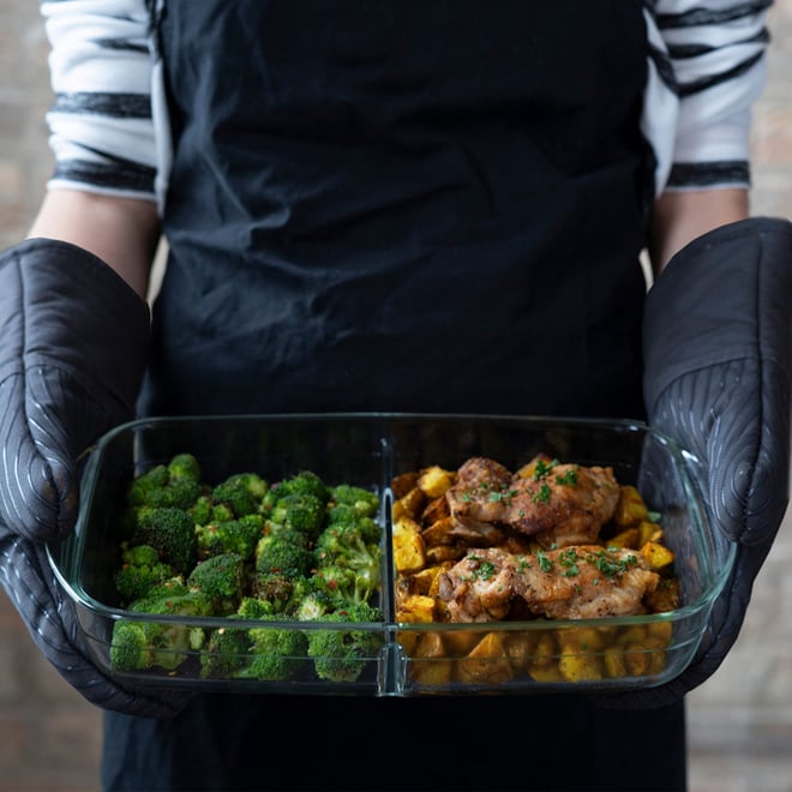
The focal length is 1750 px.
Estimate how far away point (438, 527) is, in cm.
90.6
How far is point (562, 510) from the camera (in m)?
0.895
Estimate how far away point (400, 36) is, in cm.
96.6
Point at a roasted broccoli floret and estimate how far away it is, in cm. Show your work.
Pixel: (159, 634)
Endpoints: (111, 660), (210, 605)
Size in pixels = sqrt((210 - 111)**2 + (660 - 605)**2) = 113 px
Real size ~ 5.3 cm
Depth = focal length * real size / size in pixels = 1750 * 5.3 / 113 = 82.1 cm
